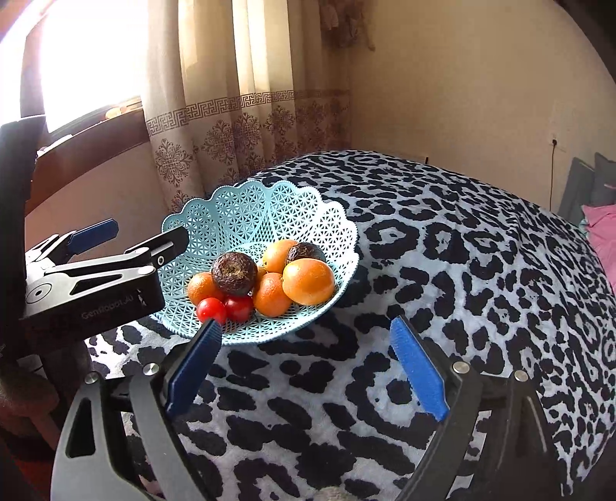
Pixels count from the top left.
Between the blanket near [442, 250] and pixel [154, 149], the one that lies farther from the camera is pixel [154, 149].
Measured in 3D, the distance from the basket near [238, 216] to the blanket near [442, 250] is 0.27 m.
Between pixel [359, 123] and pixel [468, 286], the one that lies farther from the camera is pixel [359, 123].
The actual distance between pixel [410, 66] and pixel [248, 354] is close to 1.73 m.
The range from the camera to pixel [442, 295] is 0.22 m.
